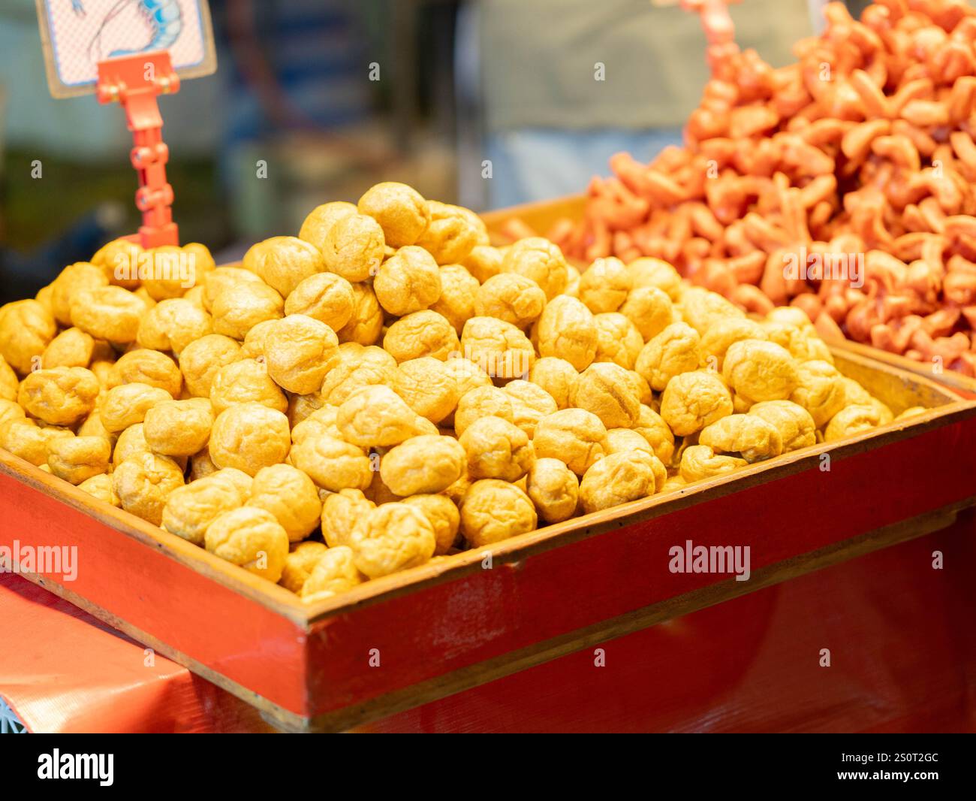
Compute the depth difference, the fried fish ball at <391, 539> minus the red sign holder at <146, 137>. About -0.259 m
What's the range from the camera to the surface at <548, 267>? About 0.990 m
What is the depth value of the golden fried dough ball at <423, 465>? About 0.818 m
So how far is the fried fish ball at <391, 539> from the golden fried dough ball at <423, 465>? About 0.044 m
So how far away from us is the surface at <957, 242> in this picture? About 1.090 m
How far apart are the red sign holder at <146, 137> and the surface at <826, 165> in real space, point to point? About 0.433 m
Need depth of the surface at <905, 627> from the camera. About 0.988 m
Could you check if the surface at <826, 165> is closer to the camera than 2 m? Yep
